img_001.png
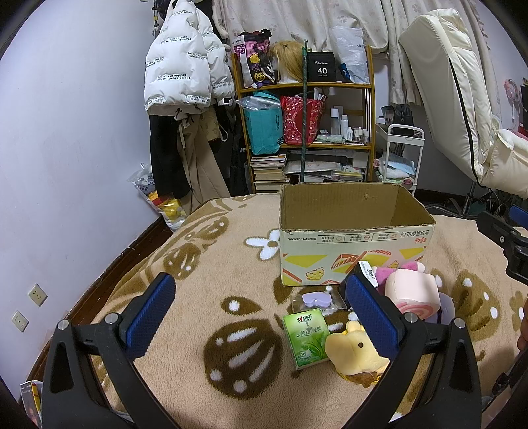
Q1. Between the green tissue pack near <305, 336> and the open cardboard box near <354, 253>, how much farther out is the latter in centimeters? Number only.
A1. 4.2

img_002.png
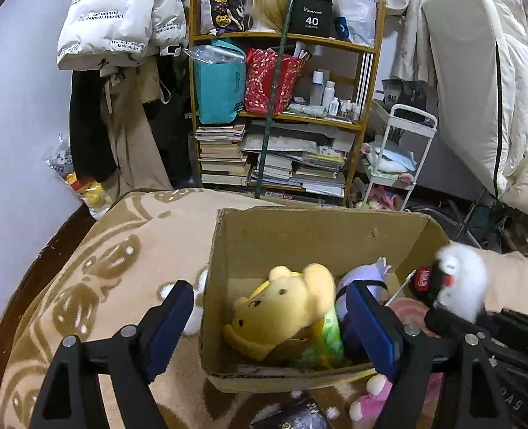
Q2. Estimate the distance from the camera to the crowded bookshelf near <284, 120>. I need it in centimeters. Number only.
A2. 87.6

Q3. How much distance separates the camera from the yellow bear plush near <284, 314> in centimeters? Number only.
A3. 17.2

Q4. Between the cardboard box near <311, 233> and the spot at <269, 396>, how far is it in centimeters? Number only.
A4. 17.3

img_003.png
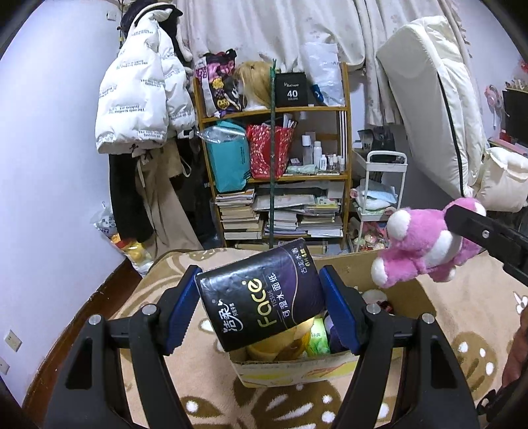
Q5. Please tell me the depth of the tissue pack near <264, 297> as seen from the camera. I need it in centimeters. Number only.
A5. 9.6

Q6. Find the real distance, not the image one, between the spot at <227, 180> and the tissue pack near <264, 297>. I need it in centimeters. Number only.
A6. 88.7

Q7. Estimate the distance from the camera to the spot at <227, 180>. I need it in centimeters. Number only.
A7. 94.4

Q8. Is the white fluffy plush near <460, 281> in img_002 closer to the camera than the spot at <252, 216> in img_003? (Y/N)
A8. Y

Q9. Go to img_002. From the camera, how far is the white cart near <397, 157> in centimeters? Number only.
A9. 76.2

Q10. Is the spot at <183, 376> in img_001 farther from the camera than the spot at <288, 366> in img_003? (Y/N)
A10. Y

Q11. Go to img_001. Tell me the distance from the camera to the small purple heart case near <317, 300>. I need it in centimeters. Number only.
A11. 26.1

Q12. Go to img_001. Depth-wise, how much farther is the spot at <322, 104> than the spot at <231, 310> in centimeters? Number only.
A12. 62.5

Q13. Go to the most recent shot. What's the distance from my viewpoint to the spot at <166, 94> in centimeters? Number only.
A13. 66.2

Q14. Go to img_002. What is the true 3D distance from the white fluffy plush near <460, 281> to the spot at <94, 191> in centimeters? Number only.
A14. 111.3

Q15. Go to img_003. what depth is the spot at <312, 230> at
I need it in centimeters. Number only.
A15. 107.0

